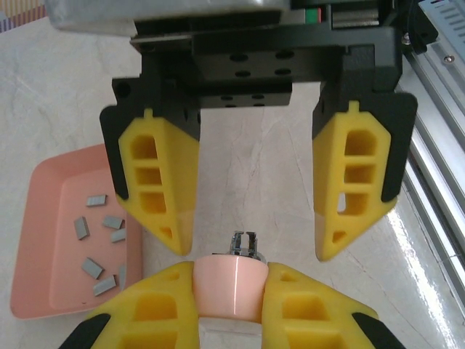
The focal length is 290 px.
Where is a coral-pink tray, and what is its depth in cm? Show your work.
Pixel: (51, 219)
Edge pixels: (73, 151), (77, 311)
Size in the image = √((77 − 73)² + (311 − 151)²) = 160 px
Physical size ≈ 18.3 cm
Distance = focal length × physical size ÷ size in the image = 290 × 18.3 ÷ 160 = 33.2 cm
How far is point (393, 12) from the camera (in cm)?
9.5
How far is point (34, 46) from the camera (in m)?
0.53
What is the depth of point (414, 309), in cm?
24.3
